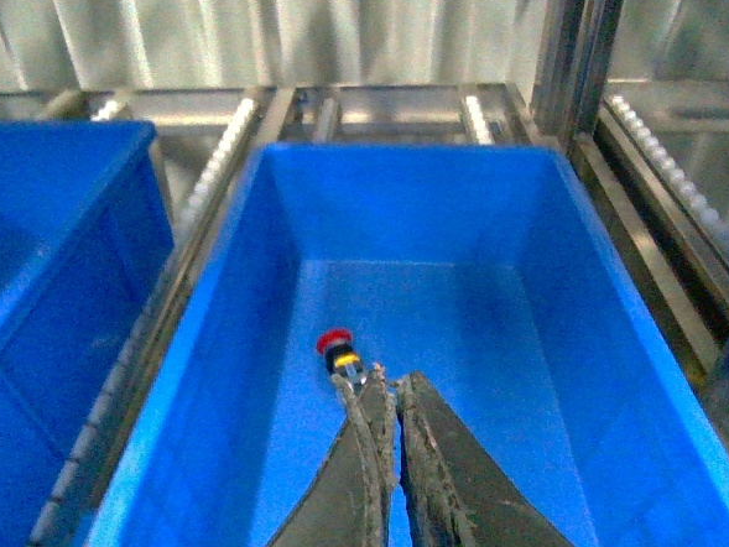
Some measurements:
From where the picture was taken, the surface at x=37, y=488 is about 406 mm away.
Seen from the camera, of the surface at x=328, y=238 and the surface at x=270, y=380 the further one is the surface at x=328, y=238.
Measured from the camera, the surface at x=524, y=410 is 493 mm away.
